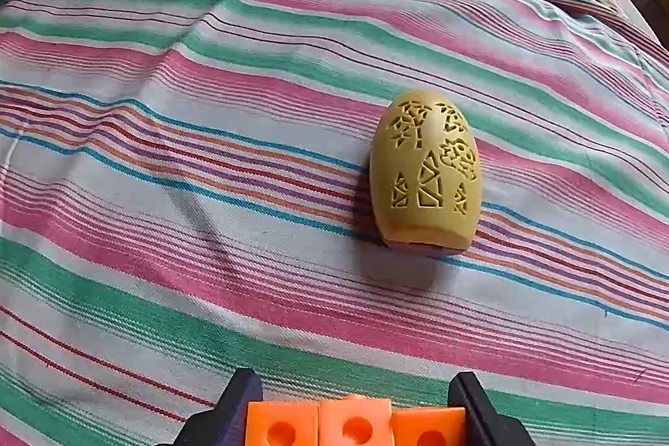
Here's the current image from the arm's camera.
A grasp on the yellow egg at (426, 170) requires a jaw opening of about 0.04m.
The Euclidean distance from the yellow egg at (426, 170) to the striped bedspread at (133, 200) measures 0.11m.
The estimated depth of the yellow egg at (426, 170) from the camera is 0.13m.
